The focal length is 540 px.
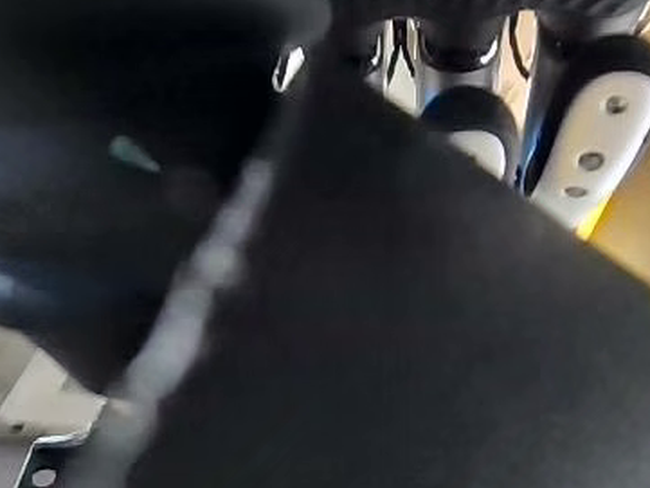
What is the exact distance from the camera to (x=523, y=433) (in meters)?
0.057

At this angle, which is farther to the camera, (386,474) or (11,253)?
(11,253)

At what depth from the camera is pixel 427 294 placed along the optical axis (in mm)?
68

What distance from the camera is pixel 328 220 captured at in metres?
0.061

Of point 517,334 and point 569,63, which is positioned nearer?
point 517,334

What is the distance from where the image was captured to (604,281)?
67 mm

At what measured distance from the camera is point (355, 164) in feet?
0.210

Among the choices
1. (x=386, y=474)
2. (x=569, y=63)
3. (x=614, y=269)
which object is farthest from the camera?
(x=569, y=63)

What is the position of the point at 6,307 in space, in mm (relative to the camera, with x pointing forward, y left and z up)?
(85, 45, -9)

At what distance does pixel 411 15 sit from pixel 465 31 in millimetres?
55

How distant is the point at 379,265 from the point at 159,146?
0.030 meters

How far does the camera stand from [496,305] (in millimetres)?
66

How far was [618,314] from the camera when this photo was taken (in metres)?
0.063

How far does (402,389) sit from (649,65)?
0.103 metres

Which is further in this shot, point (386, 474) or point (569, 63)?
point (569, 63)

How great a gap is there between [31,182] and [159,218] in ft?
0.046

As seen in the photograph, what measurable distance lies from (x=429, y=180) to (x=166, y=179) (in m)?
0.032

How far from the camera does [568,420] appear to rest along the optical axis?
0.178 feet

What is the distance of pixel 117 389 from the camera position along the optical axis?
9.8 centimetres

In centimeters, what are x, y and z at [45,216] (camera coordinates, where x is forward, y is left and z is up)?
(7.4, 3.5, 0.3)

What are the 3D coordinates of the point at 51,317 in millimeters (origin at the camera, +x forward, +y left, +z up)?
(86, 40, -11)

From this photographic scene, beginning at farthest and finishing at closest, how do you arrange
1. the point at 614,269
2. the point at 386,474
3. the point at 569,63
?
the point at 569,63 > the point at 614,269 > the point at 386,474
